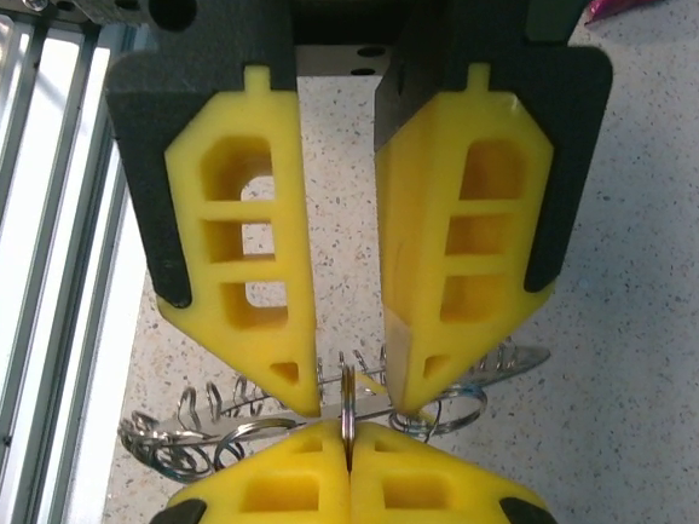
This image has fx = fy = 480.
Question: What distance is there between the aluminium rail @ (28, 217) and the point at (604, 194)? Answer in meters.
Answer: 0.373

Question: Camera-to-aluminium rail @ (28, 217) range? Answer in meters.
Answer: 0.276

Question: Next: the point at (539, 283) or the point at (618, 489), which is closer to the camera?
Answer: point at (539, 283)

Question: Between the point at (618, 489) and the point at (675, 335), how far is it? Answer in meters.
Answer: 0.110

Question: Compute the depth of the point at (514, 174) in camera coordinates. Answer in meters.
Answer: 0.076

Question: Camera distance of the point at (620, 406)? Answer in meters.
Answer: 0.309

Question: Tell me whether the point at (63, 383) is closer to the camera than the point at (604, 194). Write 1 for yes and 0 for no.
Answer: 1

